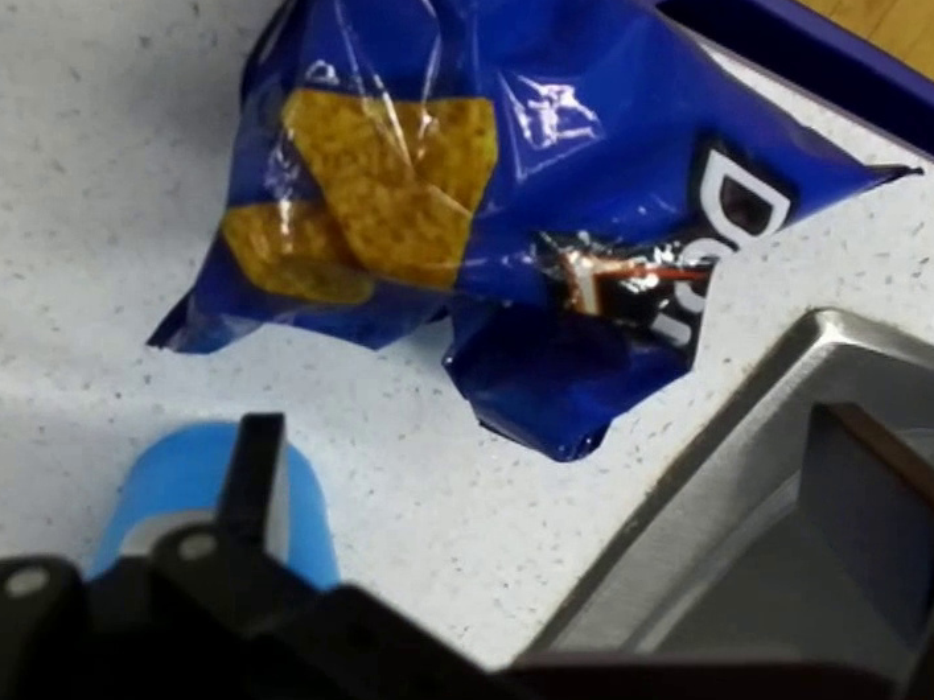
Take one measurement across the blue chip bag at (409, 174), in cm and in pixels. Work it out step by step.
Physical span ≈ 10.5 cm
Opposite edges: (251, 56), (679, 375)
Span in pixels = √((679 - 251)² + (375 - 56)²) = 534 px
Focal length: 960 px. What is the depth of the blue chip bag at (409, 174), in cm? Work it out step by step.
Distance = focal length · physical span / span in pixels = 960 · 10.5 / 534 = 18.9 cm
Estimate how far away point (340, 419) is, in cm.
27.3
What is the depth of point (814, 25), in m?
0.59
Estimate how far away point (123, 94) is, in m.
0.22
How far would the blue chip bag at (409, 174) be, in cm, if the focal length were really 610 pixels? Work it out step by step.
Distance = focal length · physical span / span in pixels = 610 · 10.5 / 534 = 12.0 cm
